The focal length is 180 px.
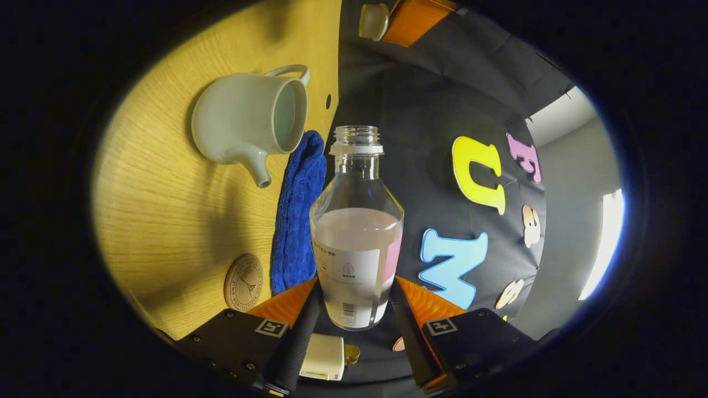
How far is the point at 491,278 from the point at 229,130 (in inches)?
37.07

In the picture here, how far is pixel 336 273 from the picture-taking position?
9.1 cm

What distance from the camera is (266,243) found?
24.8 centimetres

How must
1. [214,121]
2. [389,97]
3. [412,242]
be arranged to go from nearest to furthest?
[214,121] < [412,242] < [389,97]

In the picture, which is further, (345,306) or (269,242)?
(269,242)

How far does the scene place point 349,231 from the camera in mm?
84

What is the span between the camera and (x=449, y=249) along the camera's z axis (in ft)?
1.803

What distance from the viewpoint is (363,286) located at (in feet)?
0.304

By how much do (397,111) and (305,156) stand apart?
1.685 ft

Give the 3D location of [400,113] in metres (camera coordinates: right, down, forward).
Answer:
(0.188, -0.421, 0.624)

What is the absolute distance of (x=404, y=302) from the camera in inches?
3.63

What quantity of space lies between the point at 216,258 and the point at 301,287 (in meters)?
0.103

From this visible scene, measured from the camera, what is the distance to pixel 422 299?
9.2cm

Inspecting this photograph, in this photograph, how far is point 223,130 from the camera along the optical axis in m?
0.083

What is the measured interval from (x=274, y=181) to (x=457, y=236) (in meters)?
0.615

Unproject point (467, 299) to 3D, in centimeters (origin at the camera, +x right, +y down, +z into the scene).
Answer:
(47.0, 44.8, 52.4)

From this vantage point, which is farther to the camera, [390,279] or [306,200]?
[306,200]

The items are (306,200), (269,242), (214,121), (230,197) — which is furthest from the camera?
(306,200)

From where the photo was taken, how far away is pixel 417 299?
0.094 m

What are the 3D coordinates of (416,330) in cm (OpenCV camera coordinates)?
(3.0, 6.9, 6.1)

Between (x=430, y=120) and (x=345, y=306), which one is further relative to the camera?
(x=430, y=120)

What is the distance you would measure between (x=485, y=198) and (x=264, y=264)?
30.60 inches

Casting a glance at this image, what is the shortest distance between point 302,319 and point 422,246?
21.16 inches
